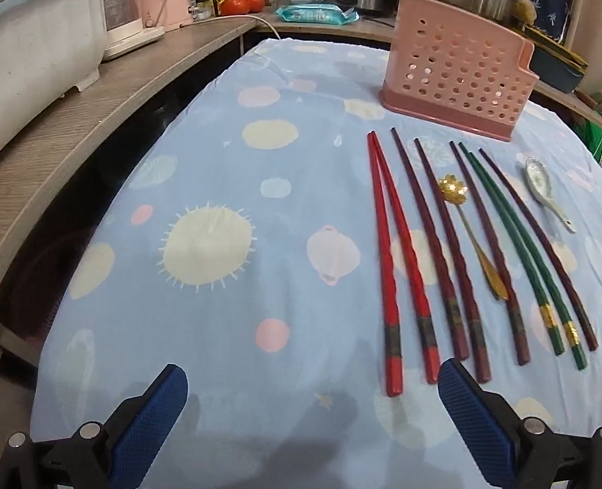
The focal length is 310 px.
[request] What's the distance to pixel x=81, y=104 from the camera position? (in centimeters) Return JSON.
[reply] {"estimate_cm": 27.3}
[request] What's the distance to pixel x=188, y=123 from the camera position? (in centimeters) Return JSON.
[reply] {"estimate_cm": 29.5}
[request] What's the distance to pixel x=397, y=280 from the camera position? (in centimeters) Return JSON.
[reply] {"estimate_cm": 18.6}
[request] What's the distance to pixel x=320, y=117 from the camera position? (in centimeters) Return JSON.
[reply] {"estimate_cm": 30.2}
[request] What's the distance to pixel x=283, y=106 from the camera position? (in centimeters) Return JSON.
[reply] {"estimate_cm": 31.5}
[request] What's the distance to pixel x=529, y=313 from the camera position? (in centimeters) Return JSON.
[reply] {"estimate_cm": 17.1}
